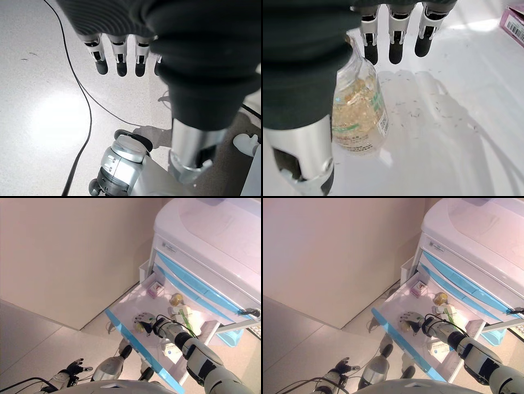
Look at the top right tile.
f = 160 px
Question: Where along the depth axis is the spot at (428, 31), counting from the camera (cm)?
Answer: ~13 cm

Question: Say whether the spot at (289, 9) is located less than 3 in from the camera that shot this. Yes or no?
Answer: yes

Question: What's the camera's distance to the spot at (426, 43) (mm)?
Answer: ~143 mm

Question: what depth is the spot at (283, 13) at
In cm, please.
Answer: ~4 cm

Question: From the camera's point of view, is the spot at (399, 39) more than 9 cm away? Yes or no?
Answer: yes

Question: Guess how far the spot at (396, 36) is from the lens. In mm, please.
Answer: ~138 mm

